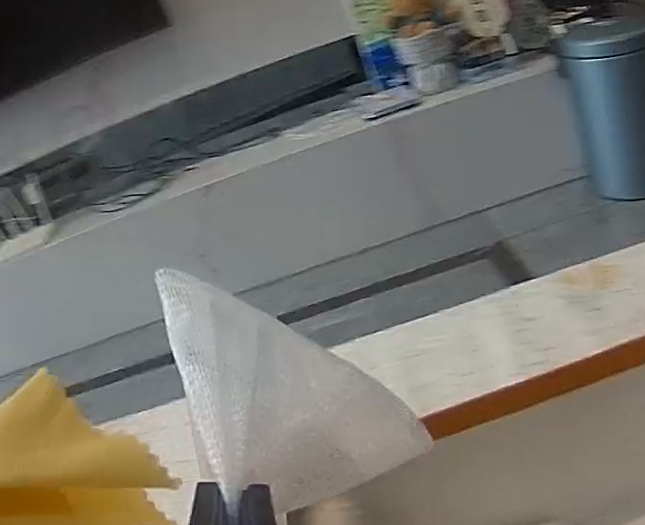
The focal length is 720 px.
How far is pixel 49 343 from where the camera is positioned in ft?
6.096

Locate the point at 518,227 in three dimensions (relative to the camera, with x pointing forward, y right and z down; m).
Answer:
(1.675, 0.466, -0.087)

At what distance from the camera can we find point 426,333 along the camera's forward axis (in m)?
0.632

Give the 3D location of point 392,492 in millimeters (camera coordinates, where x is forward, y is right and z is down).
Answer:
(348, 36, 114)

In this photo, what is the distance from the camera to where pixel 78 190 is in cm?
194.8

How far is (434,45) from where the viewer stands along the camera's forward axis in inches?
69.55

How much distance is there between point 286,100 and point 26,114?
716mm

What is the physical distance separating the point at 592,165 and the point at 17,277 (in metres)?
1.483

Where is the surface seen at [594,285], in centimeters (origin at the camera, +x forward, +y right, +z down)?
(60.8, 24.0, 1.6)

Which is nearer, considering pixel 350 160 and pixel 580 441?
pixel 580 441

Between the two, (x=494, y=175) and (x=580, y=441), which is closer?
(x=580, y=441)

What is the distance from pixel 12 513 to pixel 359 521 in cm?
20.7

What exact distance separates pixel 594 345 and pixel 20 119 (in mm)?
1742

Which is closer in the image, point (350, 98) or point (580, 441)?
point (580, 441)

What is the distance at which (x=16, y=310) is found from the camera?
1813mm

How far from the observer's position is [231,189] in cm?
175.0

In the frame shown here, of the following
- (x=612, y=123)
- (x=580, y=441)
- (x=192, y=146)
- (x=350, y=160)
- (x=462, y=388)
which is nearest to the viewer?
(x=580, y=441)

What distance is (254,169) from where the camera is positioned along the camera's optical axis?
173.7 cm

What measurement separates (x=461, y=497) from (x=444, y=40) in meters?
1.592

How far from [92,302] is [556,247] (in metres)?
1.162

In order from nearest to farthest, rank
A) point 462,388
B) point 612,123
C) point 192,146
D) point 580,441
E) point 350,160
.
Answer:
point 580,441 < point 462,388 < point 612,123 < point 350,160 < point 192,146

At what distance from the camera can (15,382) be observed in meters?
1.828

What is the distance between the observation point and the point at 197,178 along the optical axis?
180.6 centimetres
